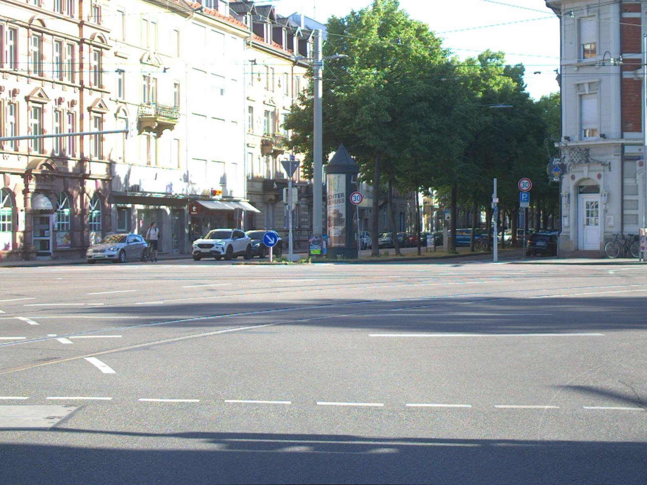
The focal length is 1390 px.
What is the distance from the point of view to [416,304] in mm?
22561

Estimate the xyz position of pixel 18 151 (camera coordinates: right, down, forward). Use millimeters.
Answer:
(-14505, -4290, 65794)

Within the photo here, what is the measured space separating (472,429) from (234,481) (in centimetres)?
254

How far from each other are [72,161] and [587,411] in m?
62.4

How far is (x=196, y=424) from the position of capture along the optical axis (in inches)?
383

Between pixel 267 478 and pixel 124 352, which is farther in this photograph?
pixel 124 352

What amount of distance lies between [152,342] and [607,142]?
4502 centimetres

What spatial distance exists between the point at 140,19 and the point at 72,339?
64438 mm

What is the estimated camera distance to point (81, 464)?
825 cm

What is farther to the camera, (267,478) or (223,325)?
(223,325)

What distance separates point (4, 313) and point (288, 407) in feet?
35.6

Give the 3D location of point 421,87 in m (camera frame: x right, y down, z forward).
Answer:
(4.81, -7.57, 68.30)

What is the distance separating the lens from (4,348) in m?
15.0

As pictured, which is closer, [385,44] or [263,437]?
[263,437]

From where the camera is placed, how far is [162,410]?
10473mm

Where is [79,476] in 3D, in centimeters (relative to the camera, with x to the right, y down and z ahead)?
(-139, 133, 789)

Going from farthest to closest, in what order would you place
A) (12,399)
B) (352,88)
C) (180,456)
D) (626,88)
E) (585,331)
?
(352,88) → (626,88) → (585,331) → (12,399) → (180,456)

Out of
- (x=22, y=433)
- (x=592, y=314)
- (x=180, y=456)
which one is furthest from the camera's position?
(x=592, y=314)

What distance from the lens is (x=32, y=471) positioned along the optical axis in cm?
797

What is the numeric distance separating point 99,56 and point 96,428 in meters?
66.0

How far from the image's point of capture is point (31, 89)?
66628 millimetres

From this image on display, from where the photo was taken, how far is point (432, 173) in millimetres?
79788

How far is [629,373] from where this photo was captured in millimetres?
13314
